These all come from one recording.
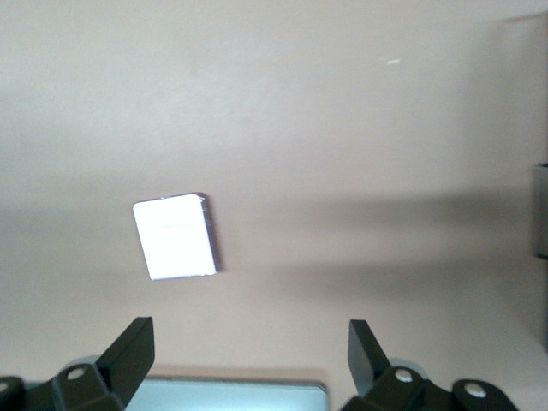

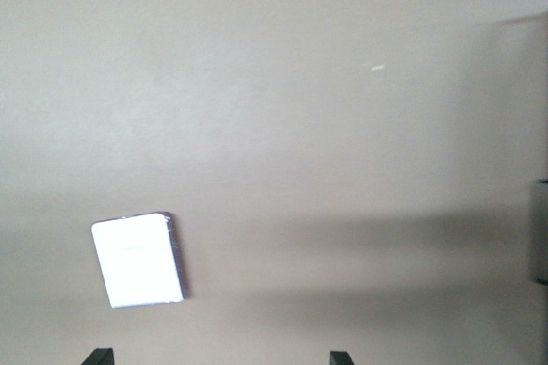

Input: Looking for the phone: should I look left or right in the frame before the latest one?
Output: left
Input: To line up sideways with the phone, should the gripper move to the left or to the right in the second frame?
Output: left
